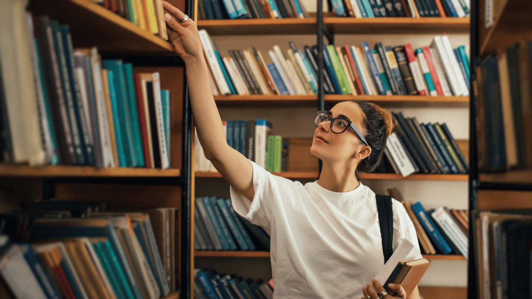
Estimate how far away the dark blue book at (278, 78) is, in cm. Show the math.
Opposite edges: (269, 63), (285, 94)
Physical size: about 20.1 cm
Size in the image = sqrt((285 - 269)^2 + (94 - 63)^2) = 35 px
Focal length: about 390 px
Distance from the camera = focal length * physical size / size in the image = 390 * 20.1 / 35 = 224.0 cm
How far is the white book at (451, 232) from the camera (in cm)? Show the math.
Opposite edges: (432, 212), (467, 256)
Physical size: about 30.6 cm
Size in the image = sqrt((467 - 432)^2 + (256 - 212)^2) = 56 px
Distance from the camera = focal length * physical size / size in the image = 390 * 30.6 / 56 = 213.1 cm
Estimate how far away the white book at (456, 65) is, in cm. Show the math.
Opposite edges: (443, 35), (467, 95)
Physical size: about 35.7 cm
Size in the image = sqrt((467 - 443)^2 + (95 - 35)^2) = 65 px
Distance from the camera = focal length * physical size / size in the image = 390 * 35.7 / 65 = 214.2 cm
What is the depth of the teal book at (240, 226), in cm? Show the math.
Opposite edges: (227, 198), (254, 250)
Physical size: about 32.4 cm
Size in the image = sqrt((254 - 227)^2 + (250 - 198)^2) = 59 px
Distance from the camera = focal length * physical size / size in the image = 390 * 32.4 / 59 = 214.2 cm
